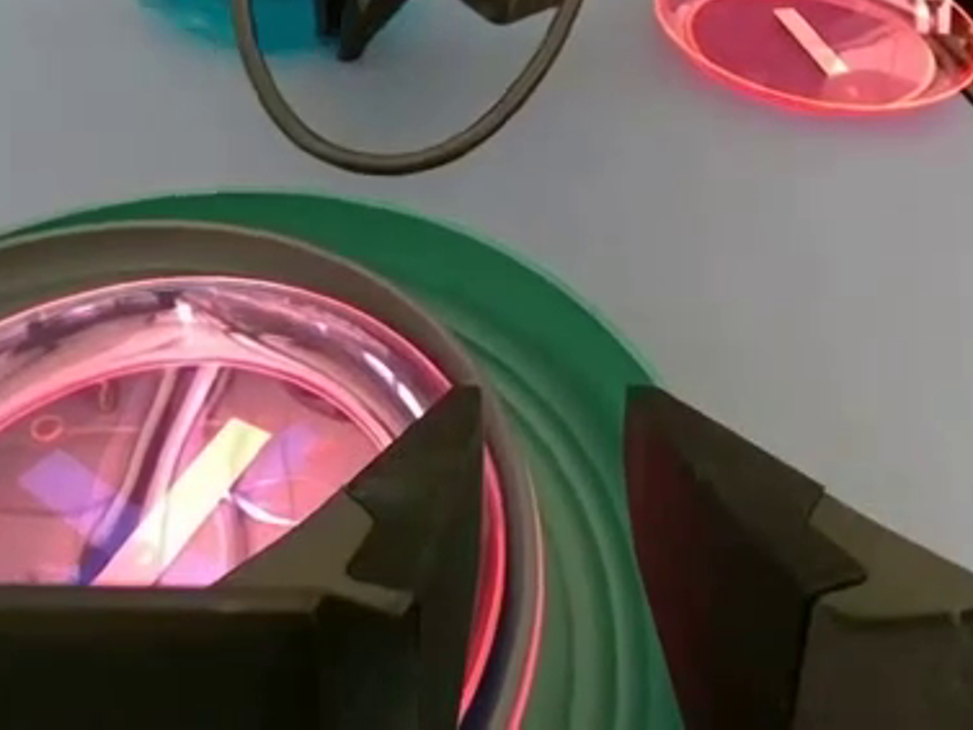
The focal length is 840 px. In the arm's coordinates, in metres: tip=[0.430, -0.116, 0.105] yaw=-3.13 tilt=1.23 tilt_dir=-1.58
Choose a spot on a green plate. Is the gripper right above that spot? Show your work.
Green plate: at (558, 359)
Going straight down, the gripper lands at: (507, 676)
Offset right in the picture ~ 0.016 m
Offset up in the picture ~ 0.086 m
Picture right, in the arm's axes = (cos(yaw), sin(yaw)) = (cos(-3.13), sin(-3.13)) = (-1.000, -0.012)
Picture up, in the arm's axes = (-sin(yaw), cos(yaw)) = (0.012, -1.000)
Move = offset right * picture right + offset up * picture up = 0.016 * (-1.000, -0.012) + 0.086 * (0.012, -1.000) = (-0.015, -0.086) m
Goal = tip + move = (0.430, -0.116) + (-0.015, -0.086) = (0.415, -0.202) m
Distance to move = sqrt((-0.015)**2 + (-0.086)**2) = 0.087 m
Lined up (within 0.02 m)? 0.087 >= 0.02, so no
